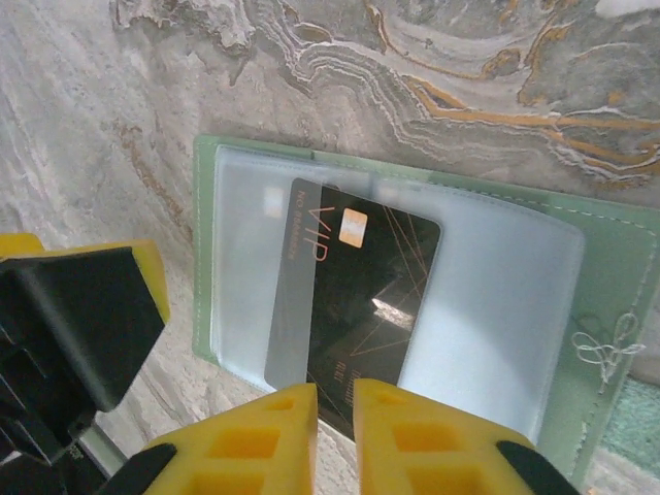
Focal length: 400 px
lens-to-spot at pixel <362, 281> distance (cm)	13.6
lens-to-spot at pixel <11, 284> distance (cm)	11.8
lens-to-spot at pixel <405, 158> distance (cm)	12.5
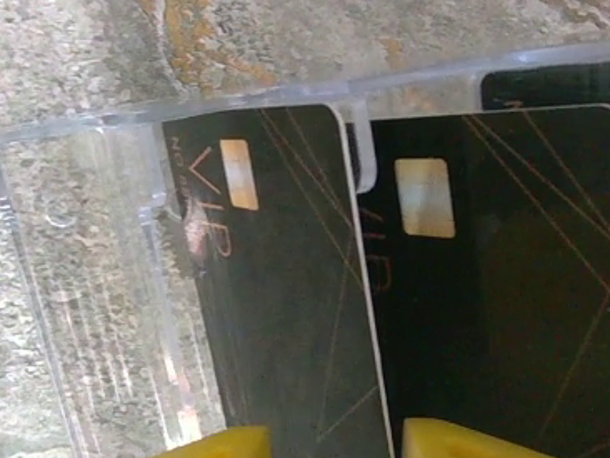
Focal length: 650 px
lens-to-spot at pixel <92, 227> distance (cm)	14.5
lens-to-spot at pixel <405, 50> distance (cm)	15.6
lens-to-spot at pixel <565, 130> distance (cm)	7.2
